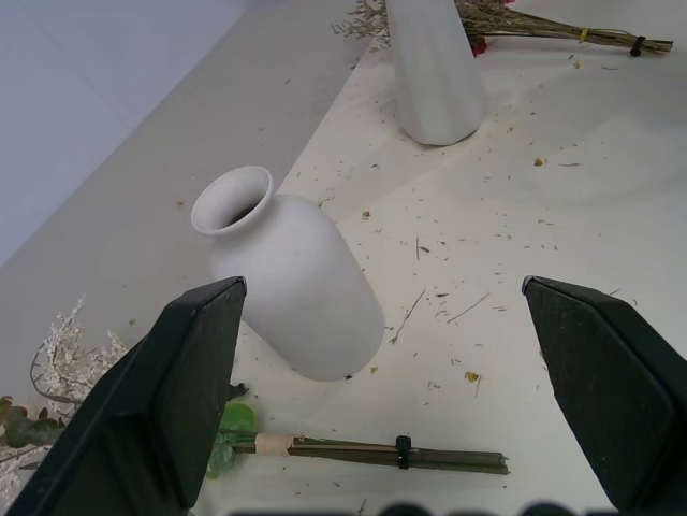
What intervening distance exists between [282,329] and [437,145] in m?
0.242

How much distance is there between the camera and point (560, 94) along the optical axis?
1.208ft

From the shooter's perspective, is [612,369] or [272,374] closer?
[612,369]

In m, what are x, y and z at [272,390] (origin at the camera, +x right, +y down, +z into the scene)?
(-0.049, 0.088, 0.291)

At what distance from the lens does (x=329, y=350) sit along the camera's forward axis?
0.253 meters

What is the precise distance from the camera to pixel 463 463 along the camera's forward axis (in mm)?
216

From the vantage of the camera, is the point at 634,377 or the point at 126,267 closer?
the point at 634,377

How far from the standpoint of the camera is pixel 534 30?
16.13 inches

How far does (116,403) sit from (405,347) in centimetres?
22.8

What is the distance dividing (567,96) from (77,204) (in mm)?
617

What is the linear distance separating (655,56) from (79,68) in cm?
71.2

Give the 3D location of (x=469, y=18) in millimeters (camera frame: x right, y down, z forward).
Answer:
(129, -251, 427)

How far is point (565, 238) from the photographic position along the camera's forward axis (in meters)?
0.280

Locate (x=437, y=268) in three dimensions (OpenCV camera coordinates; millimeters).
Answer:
(67, 3, 303)

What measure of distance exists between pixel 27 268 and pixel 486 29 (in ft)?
2.001

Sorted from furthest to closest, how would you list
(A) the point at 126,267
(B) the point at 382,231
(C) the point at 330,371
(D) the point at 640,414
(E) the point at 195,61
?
(E) the point at 195,61 → (A) the point at 126,267 → (B) the point at 382,231 → (C) the point at 330,371 → (D) the point at 640,414

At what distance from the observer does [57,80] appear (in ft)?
1.938

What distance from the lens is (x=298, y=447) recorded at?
24.2cm

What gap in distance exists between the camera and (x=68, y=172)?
616 millimetres

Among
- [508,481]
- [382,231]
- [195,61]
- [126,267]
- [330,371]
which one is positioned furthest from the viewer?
[195,61]

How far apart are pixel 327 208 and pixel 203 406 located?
321 mm

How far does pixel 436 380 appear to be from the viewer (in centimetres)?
25.4

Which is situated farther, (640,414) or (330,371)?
(330,371)
